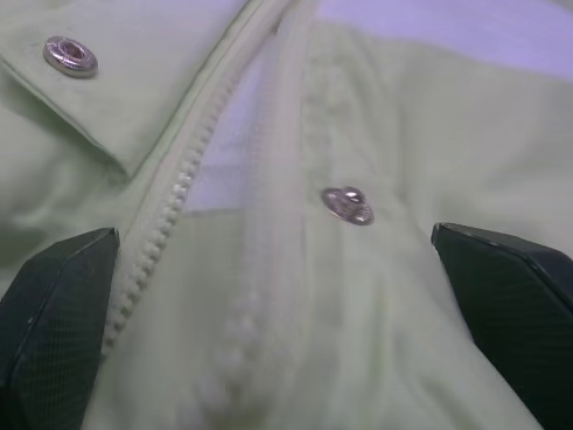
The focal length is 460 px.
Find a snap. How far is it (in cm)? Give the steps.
Pixel: (349, 205)
Endpoints: (331, 187), (369, 225)
Size in pixels = √((369 − 331)² + (225 − 187)²) = 54 px
True size ≈ 1.2 cm
Depth = focal length × true size / size in pixels = 460 × 1.2 / 54 = 10.2 cm
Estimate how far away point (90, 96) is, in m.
0.10
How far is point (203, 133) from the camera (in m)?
0.11
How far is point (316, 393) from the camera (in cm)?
6.7
